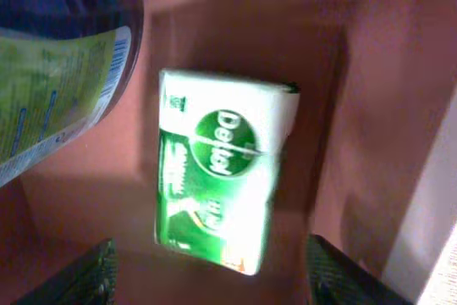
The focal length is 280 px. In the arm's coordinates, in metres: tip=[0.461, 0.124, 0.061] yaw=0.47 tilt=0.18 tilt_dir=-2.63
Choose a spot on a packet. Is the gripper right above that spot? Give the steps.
Packet: at (219, 170)
Going straight down, the gripper lands at: (217, 195)
Offset right in the image ~ 0.000 m
Offset up in the image ~ 0.013 m
Image right, in the arm's axes = (cos(yaw), sin(yaw)) = (cos(0.47), sin(0.47)) = (0.892, 0.453)
Image up, in the arm's axes = (-sin(yaw), cos(yaw)) = (-0.453, 0.892)
Move = offset right * image right + offset up * image up = 0.000 * (0.892, 0.453) + 0.013 * (-0.453, 0.892) = (-0.006, 0.012) m
Goal = tip + move = (0.461, 0.124) + (-0.006, 0.012) = (0.455, 0.136) m
Length of the move = sqrt((-0.006)**2 + 0.012**2) = 0.013 m
Lined up (within 0.02 m)? 0.013 < 0.02, so yes
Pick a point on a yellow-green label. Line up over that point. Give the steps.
Yellow-green label: at (21, 94)
Going straight down, the gripper lands at: (217, 195)
Offset right in the image ~ -0.050 m
Offset up in the image ~ 0.054 m
Image right, in the arm's axes = (cos(yaw), sin(yaw)) = (cos(0.47), sin(0.47)) = (0.892, 0.453)
Image up, in the arm's axes = (-sin(yaw), cos(yaw)) = (-0.453, 0.892)
Move = offset right * image right + offset up * image up = -0.050 * (0.892, 0.453) + 0.054 * (-0.453, 0.892) = (-0.069, 0.026) m
Goal = tip + move = (0.461, 0.124) + (-0.069, 0.026) = (0.392, 0.150) m
Length of the move = sqrt((-0.069)**2 + 0.026**2) = 0.074 m
Already lined up (within 0.02 m)? 0.074 >= 0.02, so no
